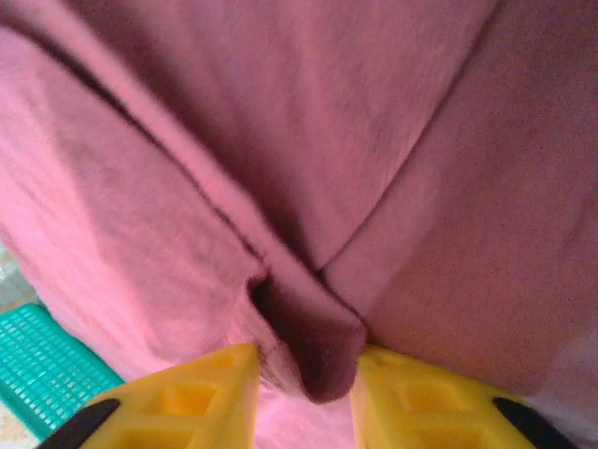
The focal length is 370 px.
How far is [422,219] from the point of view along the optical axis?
60 mm

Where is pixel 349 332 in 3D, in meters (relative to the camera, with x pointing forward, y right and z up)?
(0.086, 0.011, -0.026)

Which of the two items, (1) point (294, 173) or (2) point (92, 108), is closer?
(1) point (294, 173)

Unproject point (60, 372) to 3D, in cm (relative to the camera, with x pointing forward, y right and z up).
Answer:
(49.4, -33.1, -20.7)

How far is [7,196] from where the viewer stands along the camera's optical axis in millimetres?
236

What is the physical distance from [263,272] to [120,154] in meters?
0.06

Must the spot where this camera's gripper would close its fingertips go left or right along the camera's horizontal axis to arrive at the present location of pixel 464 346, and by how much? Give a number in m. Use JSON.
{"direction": "right", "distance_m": 0.032}

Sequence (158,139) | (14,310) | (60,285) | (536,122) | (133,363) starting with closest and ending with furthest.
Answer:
(536,122)
(158,139)
(60,285)
(133,363)
(14,310)

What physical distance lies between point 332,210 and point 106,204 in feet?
0.34

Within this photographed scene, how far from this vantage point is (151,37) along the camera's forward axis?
7.0 cm

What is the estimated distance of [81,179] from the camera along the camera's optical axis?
13.6 cm

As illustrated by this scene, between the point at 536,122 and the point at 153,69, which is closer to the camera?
the point at 536,122

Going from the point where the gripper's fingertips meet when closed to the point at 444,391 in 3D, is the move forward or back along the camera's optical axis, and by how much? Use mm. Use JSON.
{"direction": "back", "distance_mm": 24}

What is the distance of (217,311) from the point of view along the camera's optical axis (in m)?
0.14

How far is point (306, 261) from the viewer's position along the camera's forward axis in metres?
0.08

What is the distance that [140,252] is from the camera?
0.15 m

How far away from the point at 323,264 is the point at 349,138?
0.03m

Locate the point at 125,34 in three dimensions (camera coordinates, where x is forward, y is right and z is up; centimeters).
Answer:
(7.4, -3.6, 3.8)

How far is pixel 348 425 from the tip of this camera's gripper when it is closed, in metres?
0.04

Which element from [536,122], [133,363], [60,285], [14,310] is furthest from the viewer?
[14,310]

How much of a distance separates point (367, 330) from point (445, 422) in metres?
0.03

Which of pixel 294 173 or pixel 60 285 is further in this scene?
pixel 60 285

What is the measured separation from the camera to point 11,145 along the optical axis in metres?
0.16

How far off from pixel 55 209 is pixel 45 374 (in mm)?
435

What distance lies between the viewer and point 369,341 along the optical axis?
0.292 feet

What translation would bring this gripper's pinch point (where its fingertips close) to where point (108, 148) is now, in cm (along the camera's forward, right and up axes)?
(1.5, -5.8, 5.7)

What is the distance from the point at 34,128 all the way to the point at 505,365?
16.3 centimetres
